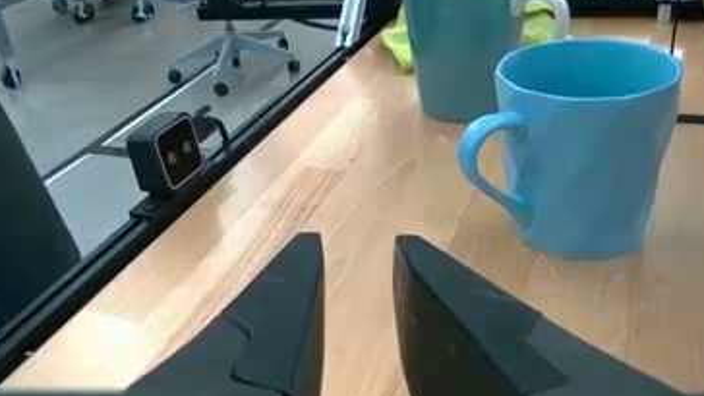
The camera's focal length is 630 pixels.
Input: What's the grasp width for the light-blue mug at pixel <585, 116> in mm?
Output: 90mm
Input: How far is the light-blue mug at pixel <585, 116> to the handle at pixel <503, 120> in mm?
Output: 39mm
